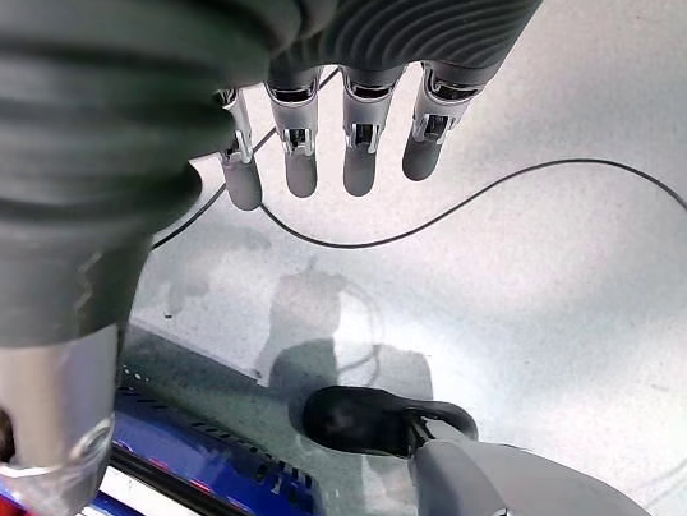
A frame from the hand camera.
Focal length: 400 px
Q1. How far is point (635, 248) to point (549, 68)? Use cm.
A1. That's roughly 24.6 centimetres.

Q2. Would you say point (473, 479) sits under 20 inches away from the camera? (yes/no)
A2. yes

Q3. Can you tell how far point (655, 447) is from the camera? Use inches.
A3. Roughly 18.4 inches from the viewpoint.

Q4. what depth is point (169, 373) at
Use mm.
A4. Approximately 438 millimetres.

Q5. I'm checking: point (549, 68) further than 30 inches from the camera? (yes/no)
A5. no

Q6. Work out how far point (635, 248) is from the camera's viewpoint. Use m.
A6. Maybe 0.504 metres.

